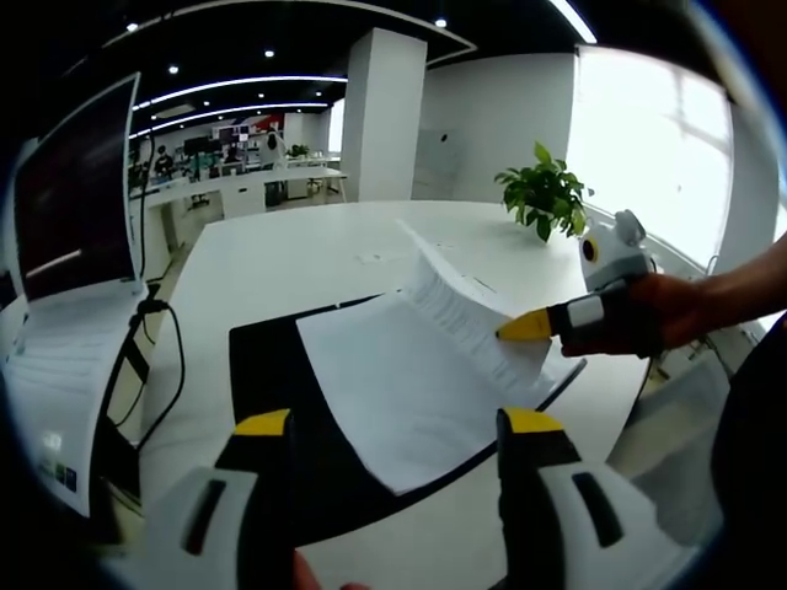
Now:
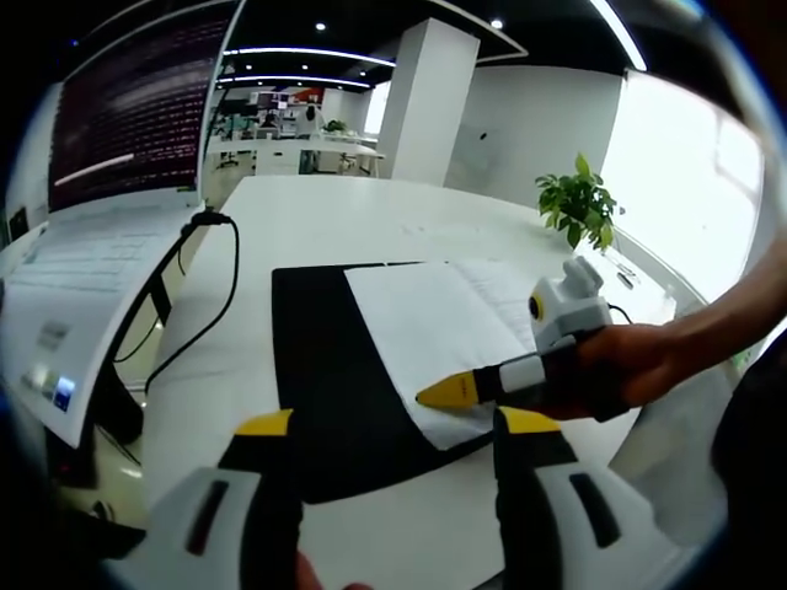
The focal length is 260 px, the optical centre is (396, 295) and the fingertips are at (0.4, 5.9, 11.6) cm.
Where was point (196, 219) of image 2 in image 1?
[140, 308]
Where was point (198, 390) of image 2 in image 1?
[177, 457]
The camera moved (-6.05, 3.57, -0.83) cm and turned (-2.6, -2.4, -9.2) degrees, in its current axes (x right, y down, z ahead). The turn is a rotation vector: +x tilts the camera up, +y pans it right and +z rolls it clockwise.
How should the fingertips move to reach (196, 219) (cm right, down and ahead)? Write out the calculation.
In image 1: (140, 308)
Lens distortion: too large to triangulate
Depth ≈ 17.9 cm
Right of the camera ≈ -18.5 cm
Down from the camera ≈ -7.0 cm
From the fingertips = (right, down, depth) − fingertips = (-18.5, -7.0, 17.9) − (0.4, 5.9, 11.6) = (-18.9, -12.9, 6.3) cm
Would the fingertips close on that exact spot? no
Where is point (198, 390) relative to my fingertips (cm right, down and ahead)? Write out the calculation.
In image 1: (177, 457)
Lens distortion: too large to triangulate
Depth ≈ 18.2 cm
Right of the camera ≈ -19.0 cm
Down from the camera ≈ 9.1 cm
From the fingertips = (right, down, depth) − fingertips = (-19.0, 9.1, 18.2) − (0.4, 5.9, 11.6) = (-19.4, 3.2, 6.6) cm
Would the fingertips close on that exact spot? no
